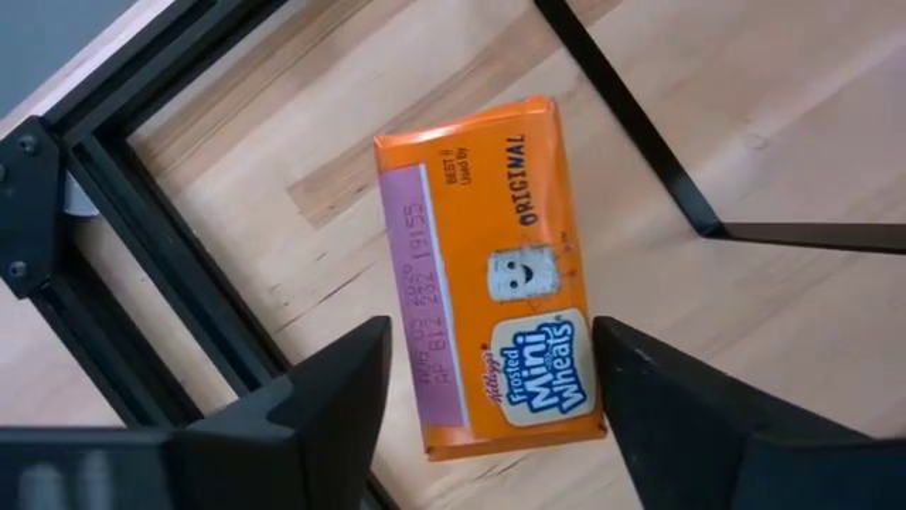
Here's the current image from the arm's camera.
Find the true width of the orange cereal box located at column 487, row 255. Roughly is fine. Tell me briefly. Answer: roughly 39 mm
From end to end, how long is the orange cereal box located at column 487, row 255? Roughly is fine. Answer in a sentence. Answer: That's around 70 mm.
